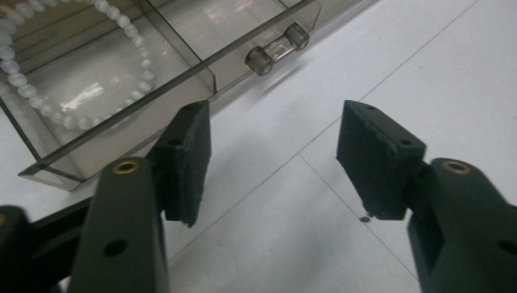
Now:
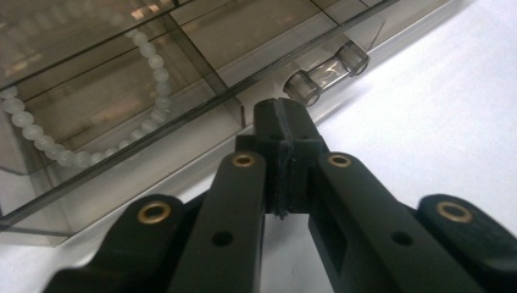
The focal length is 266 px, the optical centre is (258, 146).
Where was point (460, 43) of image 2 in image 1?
out of view
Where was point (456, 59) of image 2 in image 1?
out of view
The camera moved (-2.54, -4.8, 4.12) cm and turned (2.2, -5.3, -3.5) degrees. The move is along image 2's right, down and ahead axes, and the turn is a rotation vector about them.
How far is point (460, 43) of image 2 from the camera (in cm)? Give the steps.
In image 1: out of view, so can't triangulate
Depth by eye ≈ 13.1 cm
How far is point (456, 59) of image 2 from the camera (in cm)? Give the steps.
In image 1: out of view, so can't triangulate
Depth by eye ≈ 12.8 cm
